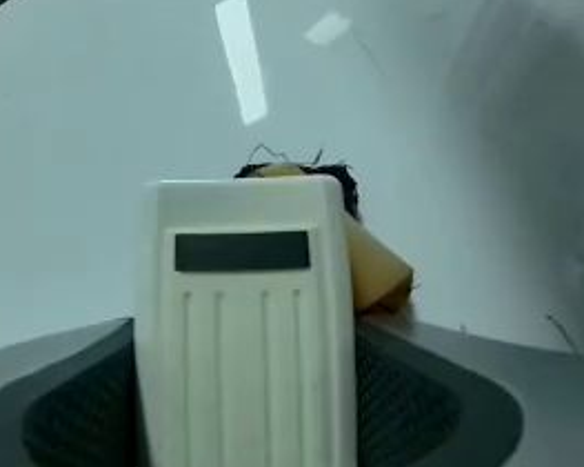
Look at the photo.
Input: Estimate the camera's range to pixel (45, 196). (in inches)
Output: The depth is 5.8in.
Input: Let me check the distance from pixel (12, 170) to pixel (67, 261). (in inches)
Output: Best guess: 3.0in.
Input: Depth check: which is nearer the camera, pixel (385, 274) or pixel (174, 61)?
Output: pixel (385, 274)
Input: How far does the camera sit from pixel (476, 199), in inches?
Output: Somewhere near 5.4in.
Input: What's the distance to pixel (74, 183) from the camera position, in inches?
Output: Roughly 5.8in from the viewpoint.
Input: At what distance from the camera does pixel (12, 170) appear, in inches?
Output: 6.0in, roughly.
